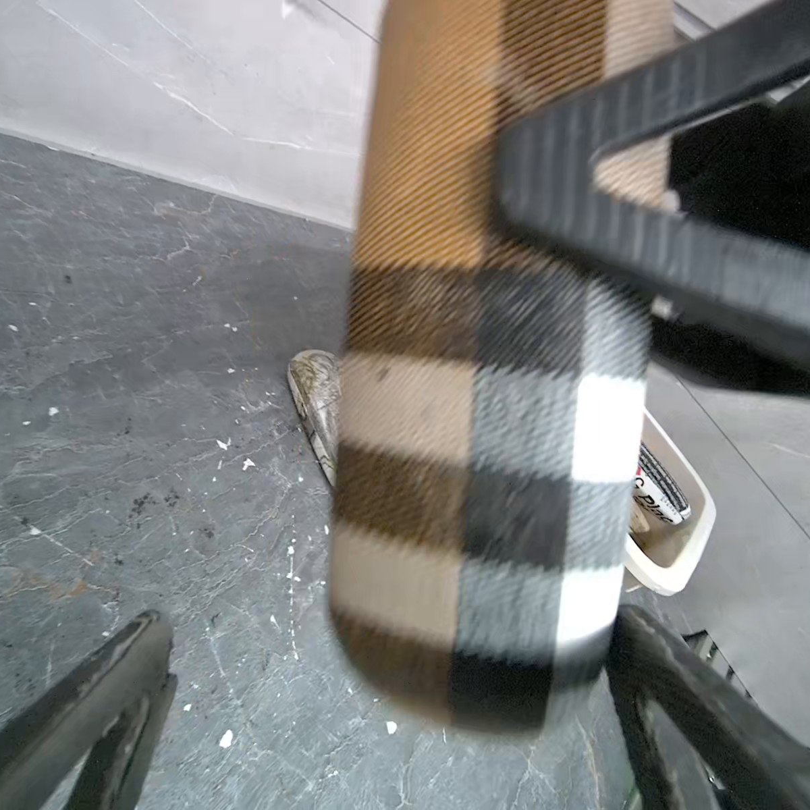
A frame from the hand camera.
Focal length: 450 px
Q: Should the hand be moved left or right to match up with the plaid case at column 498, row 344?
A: right
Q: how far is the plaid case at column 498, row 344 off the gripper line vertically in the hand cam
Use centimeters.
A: up by 6.1
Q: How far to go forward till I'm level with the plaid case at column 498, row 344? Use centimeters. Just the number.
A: 0.6
